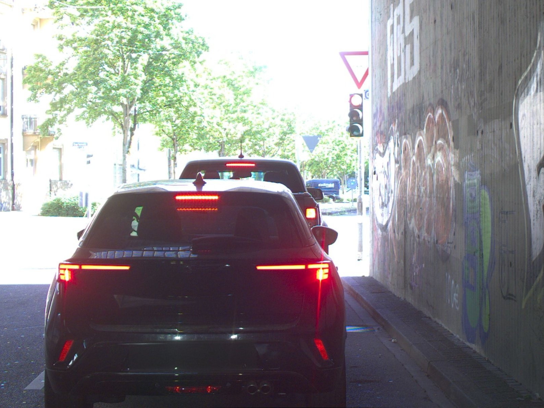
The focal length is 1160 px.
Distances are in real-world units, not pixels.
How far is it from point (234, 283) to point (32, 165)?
58910mm

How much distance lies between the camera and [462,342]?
10.5 meters

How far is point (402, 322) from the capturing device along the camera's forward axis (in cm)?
1219

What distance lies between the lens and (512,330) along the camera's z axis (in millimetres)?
8599

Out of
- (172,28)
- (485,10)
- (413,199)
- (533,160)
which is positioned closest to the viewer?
(533,160)

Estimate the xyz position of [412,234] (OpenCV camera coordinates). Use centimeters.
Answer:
(171, 36, 1412)

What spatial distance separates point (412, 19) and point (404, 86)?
1.04 m

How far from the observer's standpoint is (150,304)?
638 cm

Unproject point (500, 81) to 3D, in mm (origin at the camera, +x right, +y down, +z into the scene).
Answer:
(1765, -942, 8974)

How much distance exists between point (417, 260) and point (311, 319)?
24.2 ft

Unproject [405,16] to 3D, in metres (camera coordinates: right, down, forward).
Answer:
(1.68, -2.35, 14.67)

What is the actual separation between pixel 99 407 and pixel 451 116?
18.5 ft

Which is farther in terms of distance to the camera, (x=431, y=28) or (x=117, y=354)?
(x=431, y=28)

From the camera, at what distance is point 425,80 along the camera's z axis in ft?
42.7

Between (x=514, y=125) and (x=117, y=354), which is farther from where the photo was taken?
(x=514, y=125)

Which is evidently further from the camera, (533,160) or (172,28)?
(172,28)

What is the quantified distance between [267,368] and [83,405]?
1055 mm

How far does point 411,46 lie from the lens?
14.1m

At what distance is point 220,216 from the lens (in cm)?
659

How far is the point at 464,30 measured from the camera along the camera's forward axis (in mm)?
10519

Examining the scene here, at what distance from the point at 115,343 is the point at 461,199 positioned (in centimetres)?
512

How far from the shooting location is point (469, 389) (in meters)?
8.21

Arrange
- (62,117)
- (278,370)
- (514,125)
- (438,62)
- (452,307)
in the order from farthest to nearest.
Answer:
(62,117)
(438,62)
(452,307)
(514,125)
(278,370)
